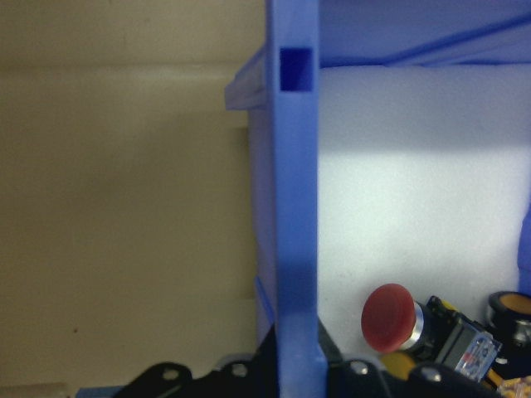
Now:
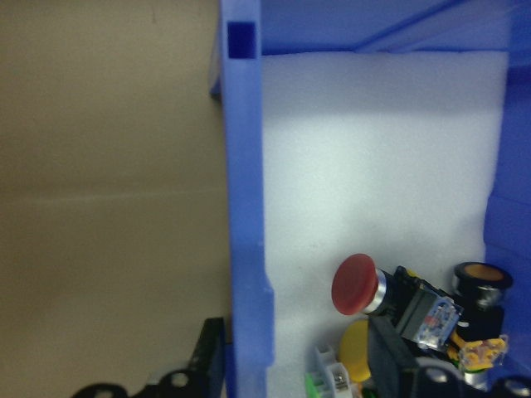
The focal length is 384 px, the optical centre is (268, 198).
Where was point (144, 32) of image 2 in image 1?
out of view
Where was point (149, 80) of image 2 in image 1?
out of view
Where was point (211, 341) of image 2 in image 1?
on the gripper
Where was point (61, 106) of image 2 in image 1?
out of view
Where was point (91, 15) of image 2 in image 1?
out of view
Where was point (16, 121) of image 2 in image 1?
out of view
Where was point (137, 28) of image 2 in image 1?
out of view
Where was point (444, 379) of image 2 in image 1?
on the gripper
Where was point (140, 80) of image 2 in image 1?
out of view
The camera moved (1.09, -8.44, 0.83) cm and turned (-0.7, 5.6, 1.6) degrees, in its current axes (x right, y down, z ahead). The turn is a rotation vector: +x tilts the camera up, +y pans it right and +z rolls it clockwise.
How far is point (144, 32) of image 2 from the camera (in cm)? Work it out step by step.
Same point in image 1: out of view, so can't triangulate
Depth: about 21.3 cm
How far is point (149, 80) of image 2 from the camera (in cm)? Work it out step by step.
Same point in image 1: out of view, so can't triangulate
Depth: about 21.8 cm
